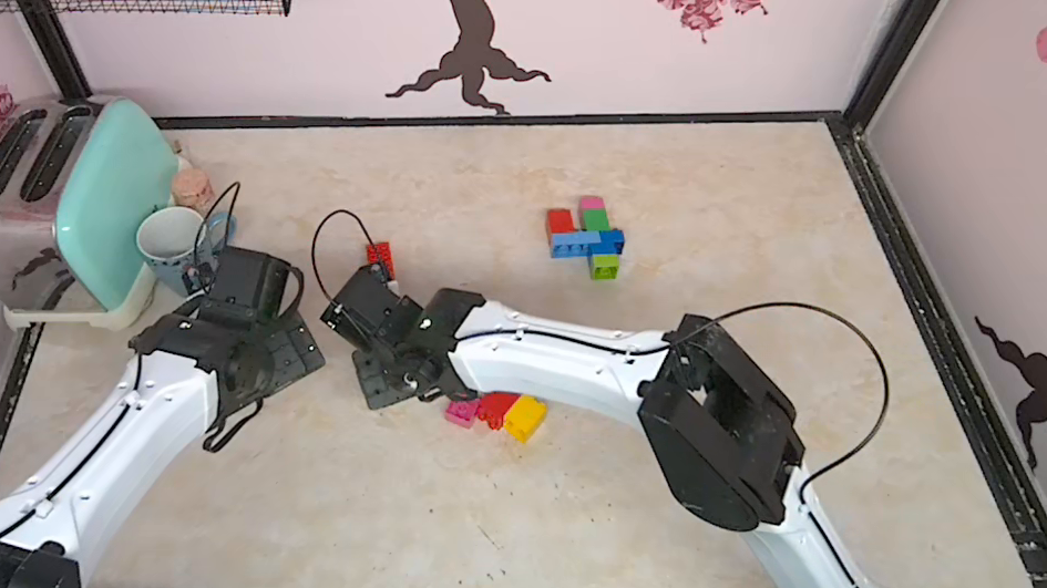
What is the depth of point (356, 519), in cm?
85.9
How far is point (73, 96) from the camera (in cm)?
116.7
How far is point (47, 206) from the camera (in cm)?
89.4
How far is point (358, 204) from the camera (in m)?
1.14
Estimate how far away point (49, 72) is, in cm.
114.1
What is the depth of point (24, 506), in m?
0.45
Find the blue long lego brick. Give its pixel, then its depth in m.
(587, 243), 1.057 m
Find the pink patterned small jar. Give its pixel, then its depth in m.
(191, 188), 1.010 m
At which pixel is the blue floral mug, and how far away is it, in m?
(178, 238), 1.006 m
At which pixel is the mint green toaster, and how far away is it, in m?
(47, 207), 0.894 m
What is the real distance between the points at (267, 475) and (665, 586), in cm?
43.7
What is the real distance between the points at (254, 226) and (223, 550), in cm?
42.8
